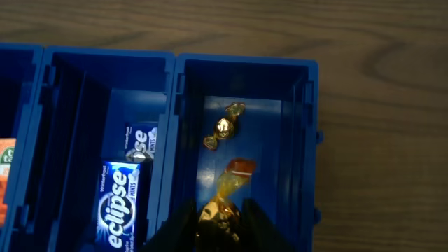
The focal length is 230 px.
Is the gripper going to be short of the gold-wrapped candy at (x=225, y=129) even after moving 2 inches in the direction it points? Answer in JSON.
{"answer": true}

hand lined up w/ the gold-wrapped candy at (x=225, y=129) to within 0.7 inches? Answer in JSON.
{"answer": false}

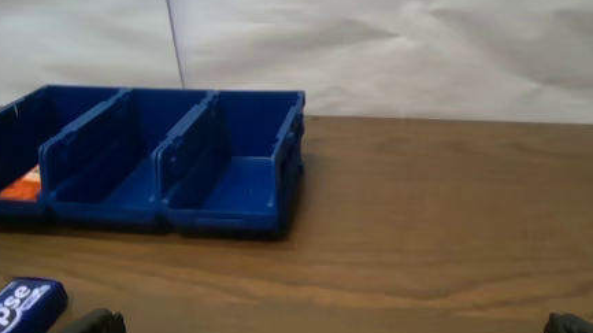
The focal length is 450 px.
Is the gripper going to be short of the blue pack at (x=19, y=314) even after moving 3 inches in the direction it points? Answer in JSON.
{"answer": true}

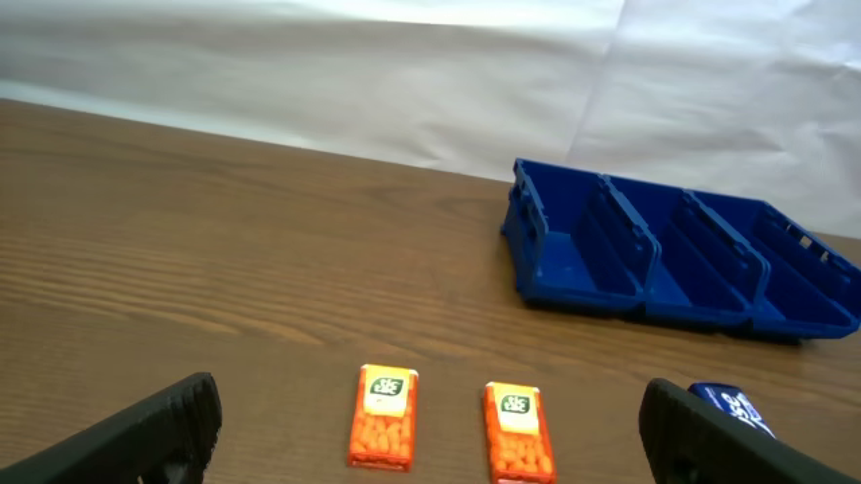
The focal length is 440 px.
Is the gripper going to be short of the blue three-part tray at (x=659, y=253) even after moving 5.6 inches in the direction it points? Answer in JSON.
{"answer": true}

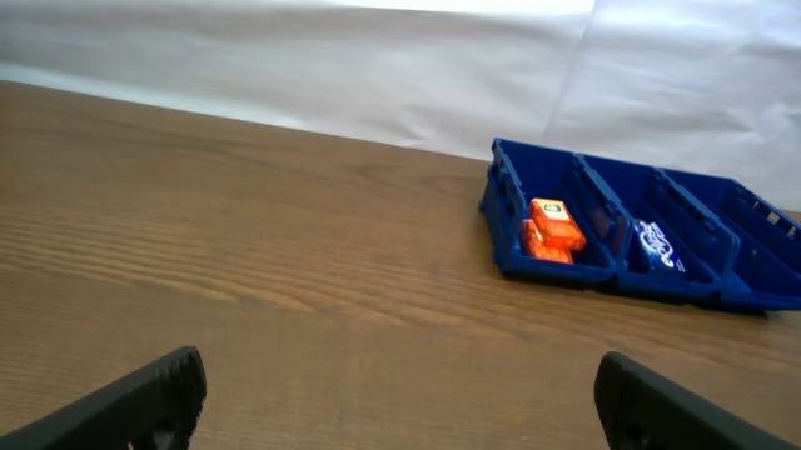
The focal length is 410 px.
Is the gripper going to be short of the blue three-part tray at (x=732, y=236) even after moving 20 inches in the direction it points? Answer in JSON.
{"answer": false}

